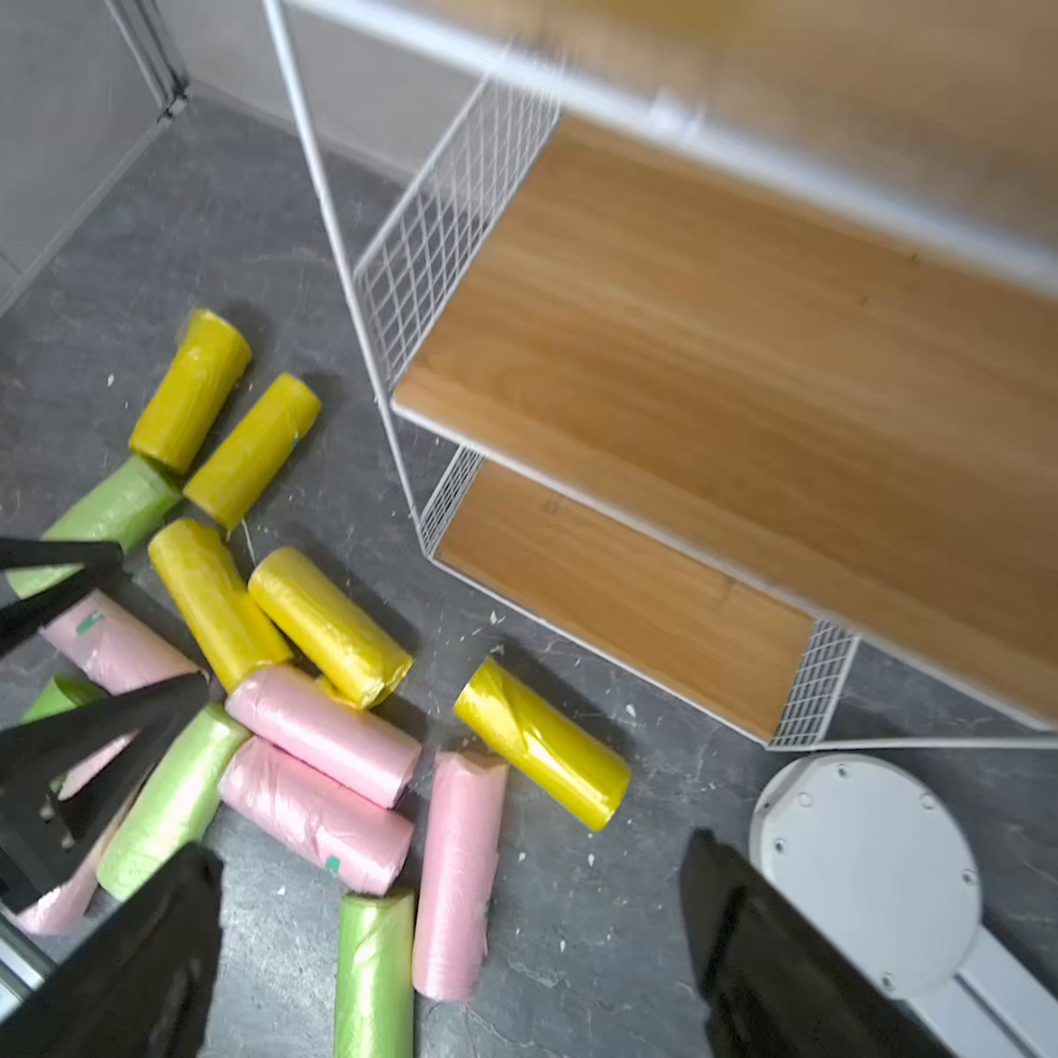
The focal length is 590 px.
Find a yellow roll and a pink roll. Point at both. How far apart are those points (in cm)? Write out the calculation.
Yellow roll: pixel (516, 721), depth: about 41.6 cm
Pink roll: pixel (357, 747), depth: about 42.2 cm
Difference across the image: about 11.4 cm
Depth difference = 42.2 - 41.6 = 0.6 cm
Distance = sqrt(difference across the image^2 + depth difference^2) = sqrt(11.4^2 + 0.6^2) = 11.4 cm
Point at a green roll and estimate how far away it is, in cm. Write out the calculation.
Location: (375, 942)
Edges: (338, 974), (411, 975)
Span in pixels = sqrt((411 - 338)^2 + (975 - 974)^2) = 73 px
Actual span: about 4.8 cm
Distance = focal length * actual span / span in pixels = 590 * 4.8 / 73 = 38.8 cm
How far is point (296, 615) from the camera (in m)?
0.45
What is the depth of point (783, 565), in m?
0.24
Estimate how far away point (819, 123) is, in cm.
9.6
